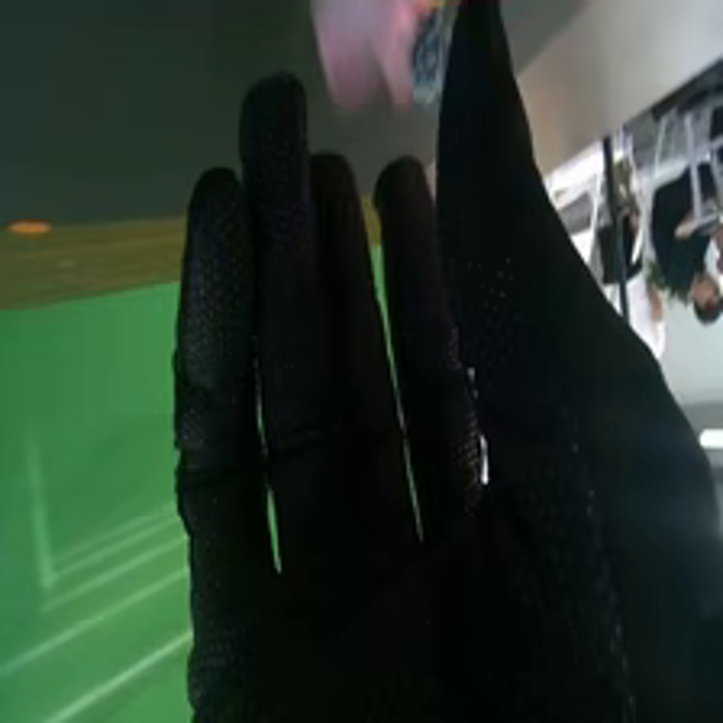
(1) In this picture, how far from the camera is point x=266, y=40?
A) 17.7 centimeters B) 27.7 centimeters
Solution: A
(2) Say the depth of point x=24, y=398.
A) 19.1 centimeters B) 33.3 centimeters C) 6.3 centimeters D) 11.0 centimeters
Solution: B
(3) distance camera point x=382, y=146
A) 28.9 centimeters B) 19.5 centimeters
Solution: A
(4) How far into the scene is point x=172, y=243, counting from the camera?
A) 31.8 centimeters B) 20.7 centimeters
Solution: A
